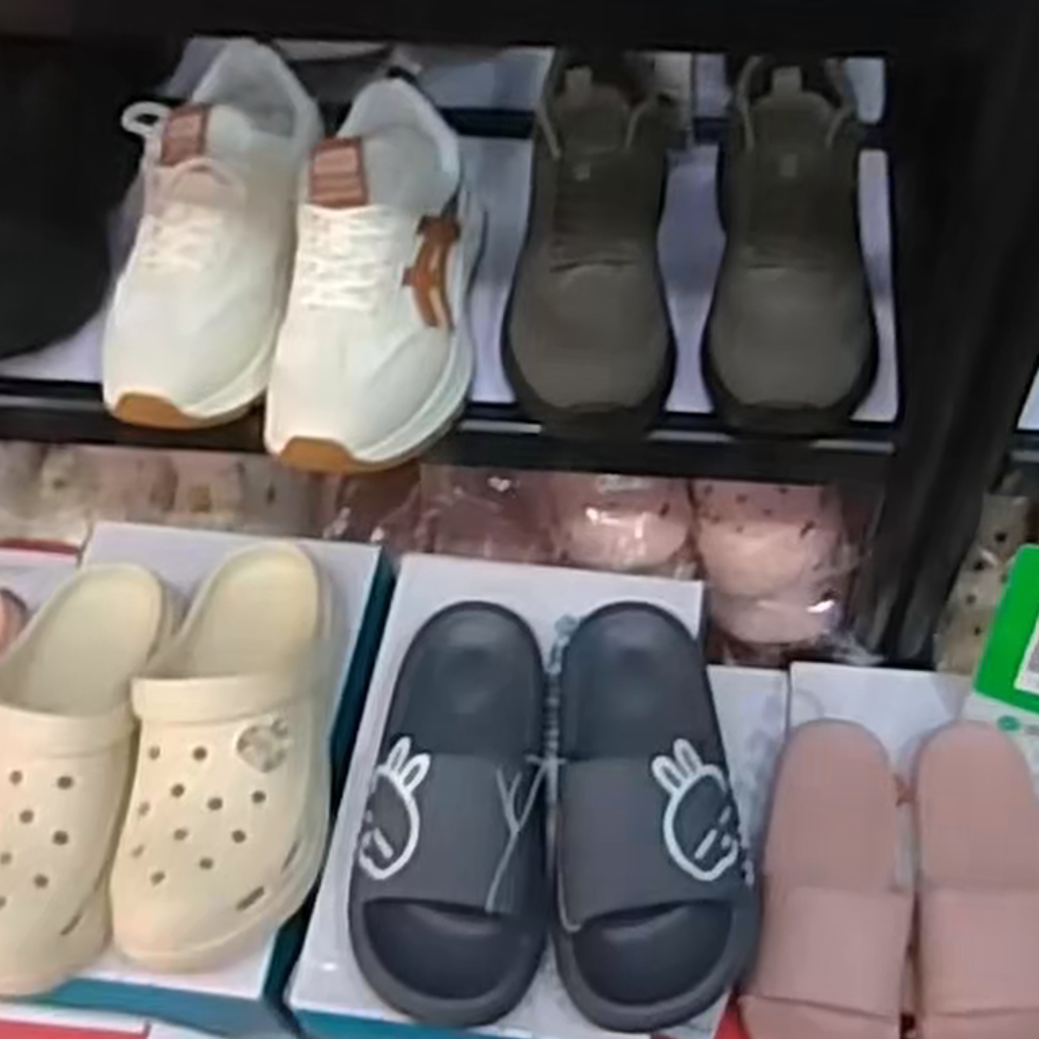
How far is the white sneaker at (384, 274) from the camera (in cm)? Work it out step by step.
Opposite edges: (402, 76), (332, 474)
Actual span across the view ~ 23.1 cm
Span in pixels = sqrt((402 - 332)**2 + (474 - 76)**2) = 404 px
Focal length ~ 1280 px
Distance from the camera = focal length * actual span / span in pixels = 1280 * 23.1 / 404 = 73.2 cm
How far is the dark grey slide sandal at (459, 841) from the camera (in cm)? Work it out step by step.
Opposite edges: (448, 605), (448, 1027)
Actual span across the view ~ 24.2 cm
Span in pixels = 1027 - 605 = 422 px
Distance from the camera = focal length * actual span / span in pixels = 1280 * 24.2 / 422 = 73.4 cm
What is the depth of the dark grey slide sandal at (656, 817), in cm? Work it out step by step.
Opposite edges: (656, 605), (653, 1031)
Actual span across the view ~ 24.5 cm
Span in pixels = sqrt((656 - 653)**2 + (1031 - 605)**2) = 426 px
Distance from the camera = focal length * actual span / span in pixels = 1280 * 24.5 / 426 = 73.6 cm
